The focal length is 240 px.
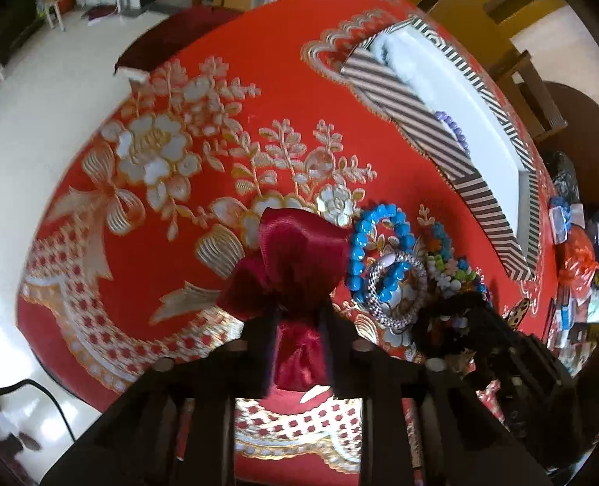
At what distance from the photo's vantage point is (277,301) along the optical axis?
0.356ft

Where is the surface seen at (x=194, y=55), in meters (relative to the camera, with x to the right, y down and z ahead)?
(-0.081, -0.147, 0.132)

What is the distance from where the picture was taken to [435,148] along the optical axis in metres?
0.175

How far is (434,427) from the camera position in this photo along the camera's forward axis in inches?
1.73

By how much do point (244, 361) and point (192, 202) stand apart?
0.090 m

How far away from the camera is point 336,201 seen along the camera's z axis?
0.498 ft

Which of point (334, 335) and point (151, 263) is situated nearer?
point (334, 335)

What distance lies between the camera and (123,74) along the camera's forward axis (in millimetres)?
118

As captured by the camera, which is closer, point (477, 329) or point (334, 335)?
point (334, 335)

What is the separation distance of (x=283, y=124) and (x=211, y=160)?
54mm

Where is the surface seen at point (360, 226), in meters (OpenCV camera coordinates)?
(0.038, -0.011, 0.148)

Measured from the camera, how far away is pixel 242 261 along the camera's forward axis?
0.386 ft

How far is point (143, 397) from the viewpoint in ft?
0.168

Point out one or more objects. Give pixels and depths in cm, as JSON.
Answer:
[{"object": "dark red satin bow", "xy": [301, 258], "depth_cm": 10.4}]

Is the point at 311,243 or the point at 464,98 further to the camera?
the point at 464,98

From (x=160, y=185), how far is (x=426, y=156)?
0.212 metres

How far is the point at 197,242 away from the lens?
12.3 centimetres

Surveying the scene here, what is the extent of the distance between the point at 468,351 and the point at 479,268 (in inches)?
3.50
